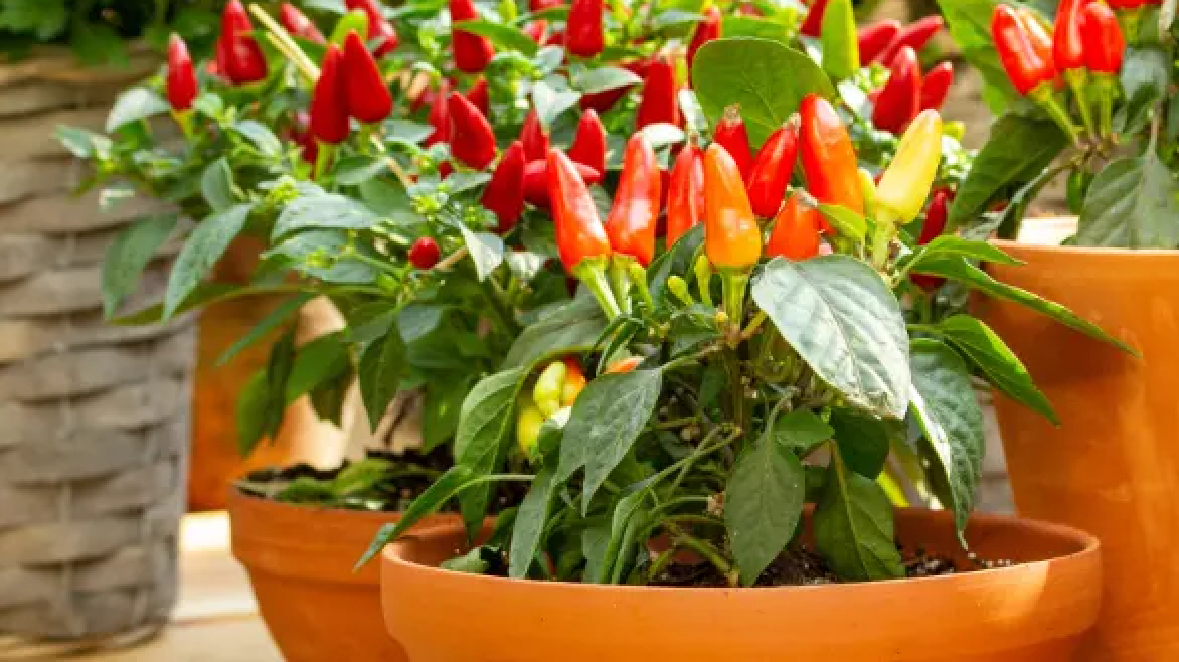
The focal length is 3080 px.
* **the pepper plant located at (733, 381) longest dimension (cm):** 18.5
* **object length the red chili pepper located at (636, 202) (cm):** 3.3
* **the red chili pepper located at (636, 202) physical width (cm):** 1.3
